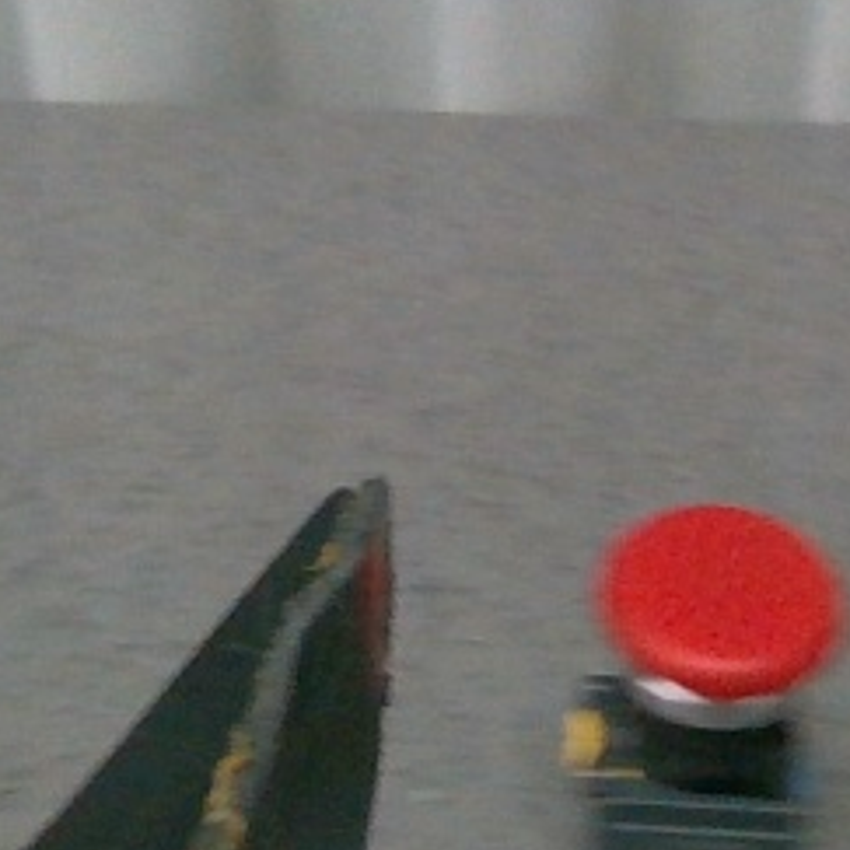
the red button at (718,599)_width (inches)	1.5
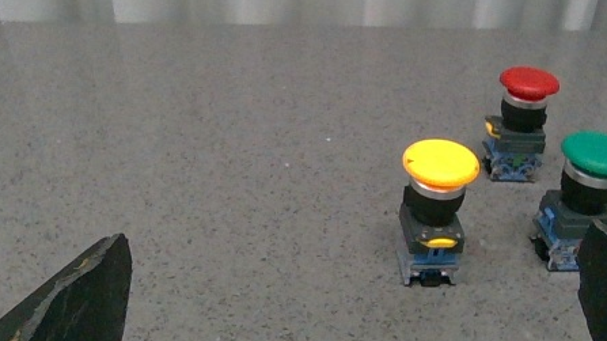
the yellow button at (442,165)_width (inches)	1.5
